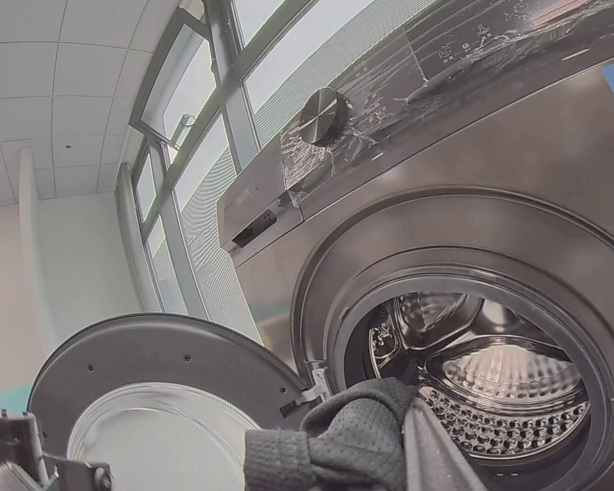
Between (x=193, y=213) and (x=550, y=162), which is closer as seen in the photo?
(x=550, y=162)

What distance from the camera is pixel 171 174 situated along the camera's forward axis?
2.628 metres

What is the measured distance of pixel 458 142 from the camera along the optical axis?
0.605 feet

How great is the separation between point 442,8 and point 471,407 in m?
0.637

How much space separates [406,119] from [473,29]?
0.090 meters

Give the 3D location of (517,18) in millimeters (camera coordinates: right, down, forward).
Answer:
(134, -166, 125)

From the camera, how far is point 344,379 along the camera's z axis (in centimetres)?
34.0

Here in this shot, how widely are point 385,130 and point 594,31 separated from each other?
181 mm

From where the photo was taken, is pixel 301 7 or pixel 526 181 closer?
pixel 526 181

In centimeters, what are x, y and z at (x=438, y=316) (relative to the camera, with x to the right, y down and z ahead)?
(26.9, 15.3, 53.4)

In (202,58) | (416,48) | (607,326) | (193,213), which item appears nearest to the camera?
(607,326)

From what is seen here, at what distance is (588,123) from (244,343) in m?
0.422

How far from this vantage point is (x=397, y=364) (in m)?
0.566

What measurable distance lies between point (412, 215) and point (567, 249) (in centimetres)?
13.1

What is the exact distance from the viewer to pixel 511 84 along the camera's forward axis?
0.475 feet

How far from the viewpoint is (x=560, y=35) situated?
0.355 ft

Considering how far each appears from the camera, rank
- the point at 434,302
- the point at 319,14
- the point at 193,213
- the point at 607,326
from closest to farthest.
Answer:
the point at 607,326 < the point at 434,302 < the point at 319,14 < the point at 193,213

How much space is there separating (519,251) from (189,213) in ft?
8.569

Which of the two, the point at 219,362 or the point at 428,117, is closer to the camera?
the point at 428,117

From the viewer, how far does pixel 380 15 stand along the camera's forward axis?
98.7cm

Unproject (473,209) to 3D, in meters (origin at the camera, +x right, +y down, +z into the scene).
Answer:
(0.127, -0.029, 0.191)

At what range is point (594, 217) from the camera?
0.397 feet

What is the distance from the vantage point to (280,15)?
1.338 meters
